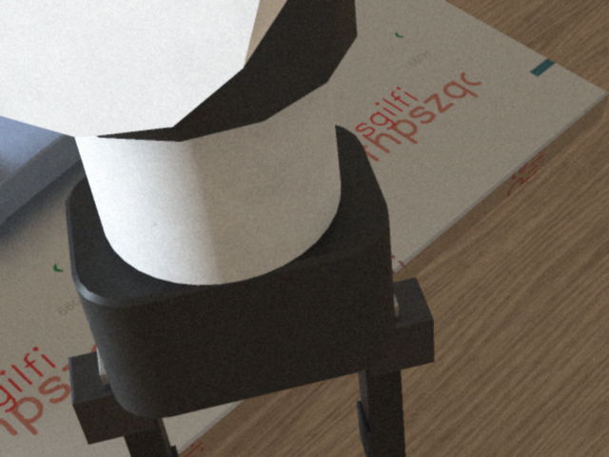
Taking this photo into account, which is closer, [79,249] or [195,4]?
[195,4]

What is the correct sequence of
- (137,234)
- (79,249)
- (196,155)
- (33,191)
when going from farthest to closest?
1. (33,191)
2. (79,249)
3. (137,234)
4. (196,155)

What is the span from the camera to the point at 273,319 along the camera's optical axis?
0.998 feet

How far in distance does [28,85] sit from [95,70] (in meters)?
0.02

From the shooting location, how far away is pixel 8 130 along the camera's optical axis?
877mm

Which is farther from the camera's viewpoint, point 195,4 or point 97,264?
point 97,264

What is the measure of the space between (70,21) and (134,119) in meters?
0.02

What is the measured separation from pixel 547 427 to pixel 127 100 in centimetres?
153.5

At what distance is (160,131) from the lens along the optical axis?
0.24m

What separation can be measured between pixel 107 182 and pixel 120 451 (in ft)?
1.48

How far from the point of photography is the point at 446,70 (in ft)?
3.08

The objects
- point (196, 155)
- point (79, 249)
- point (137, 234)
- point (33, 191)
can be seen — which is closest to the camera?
point (196, 155)

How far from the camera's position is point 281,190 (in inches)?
10.70

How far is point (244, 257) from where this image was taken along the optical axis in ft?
0.92

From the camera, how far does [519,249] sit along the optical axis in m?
1.89

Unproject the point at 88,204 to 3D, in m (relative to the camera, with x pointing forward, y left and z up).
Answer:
(0.317, 0.062, 0.007)

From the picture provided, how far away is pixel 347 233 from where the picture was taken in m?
0.30

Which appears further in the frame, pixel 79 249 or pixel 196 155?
pixel 79 249

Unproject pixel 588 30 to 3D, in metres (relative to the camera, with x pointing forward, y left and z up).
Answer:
(2.285, -0.585, 0.406)

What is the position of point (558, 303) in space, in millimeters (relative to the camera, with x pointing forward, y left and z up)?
(1813, -414, -122)

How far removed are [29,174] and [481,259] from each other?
3.841ft

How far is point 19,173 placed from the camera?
0.81 meters

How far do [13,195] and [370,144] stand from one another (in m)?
0.28
